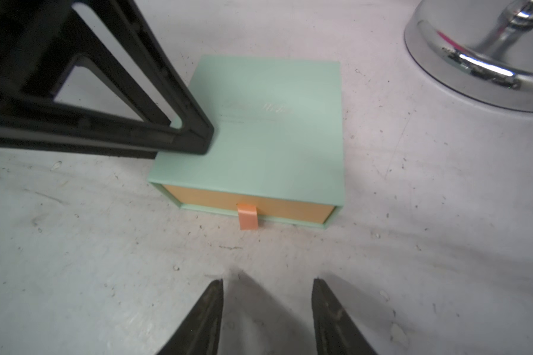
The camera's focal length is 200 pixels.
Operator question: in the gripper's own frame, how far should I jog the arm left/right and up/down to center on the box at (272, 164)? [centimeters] right by 0.1, up by 4.8
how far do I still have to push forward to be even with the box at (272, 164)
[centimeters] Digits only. 3.0
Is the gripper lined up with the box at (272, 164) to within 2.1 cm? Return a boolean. False
